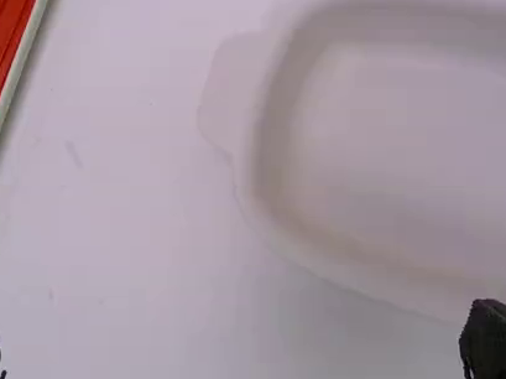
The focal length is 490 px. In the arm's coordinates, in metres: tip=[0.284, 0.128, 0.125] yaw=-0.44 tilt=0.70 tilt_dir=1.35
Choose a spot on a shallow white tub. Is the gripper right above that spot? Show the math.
Shallow white tub: at (441, 149)
Spot straight below the gripper: (292, 290)
Error right in the picture ≈ 0.078 m
Error up in the picture ≈ 0.070 m
Picture right, in the arm's axes = (cos(yaw), sin(yaw)) = (cos(-0.44), sin(-0.44)) = (0.905, -0.426)
Picture up, in the arm's axes = (-sin(yaw), cos(yaw)) = (0.426, 0.905)
Move = error right × picture right + error up × picture up = 0.078 × (0.905, -0.426) + 0.070 × (0.426, 0.905) = (0.100, 0.030) m
New position = tip + move = (0.284, 0.128) + (0.100, 0.030) = (0.384, 0.158) m
Distance to move = √(0.100² + 0.030²) = 0.104 m
Lined up (within 0.02 m)? 0.104 ≥ 0.02, so no
